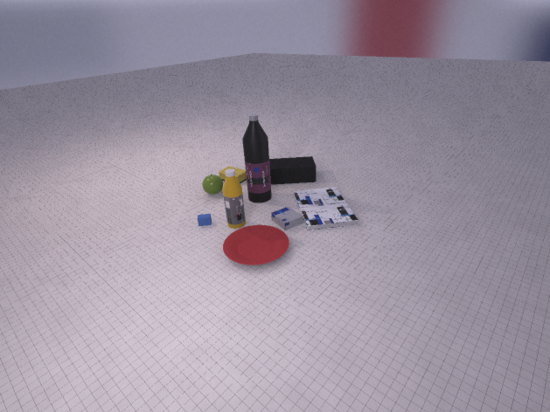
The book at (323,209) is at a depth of 1.093 m.
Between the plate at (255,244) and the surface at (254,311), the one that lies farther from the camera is the plate at (255,244).
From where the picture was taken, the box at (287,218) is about 1.029 m away.
